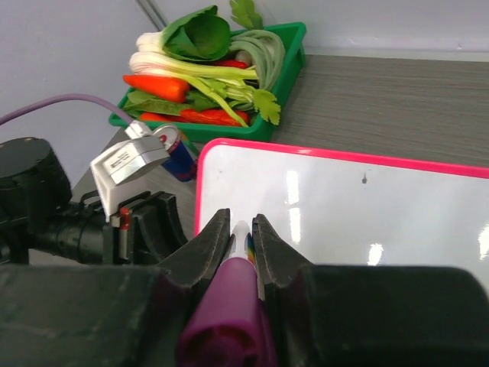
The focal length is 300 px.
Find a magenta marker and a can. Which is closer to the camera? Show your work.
Magenta marker: at (226, 332), depth ≈ 5.6 cm
Can: at (180, 164), depth ≈ 40.2 cm
Comparison: 5.6 < 40.2
Answer: magenta marker
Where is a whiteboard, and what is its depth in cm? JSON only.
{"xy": [345, 208], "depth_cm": 20.0}
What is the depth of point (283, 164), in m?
0.225
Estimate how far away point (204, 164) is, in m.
0.269
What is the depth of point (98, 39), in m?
0.672
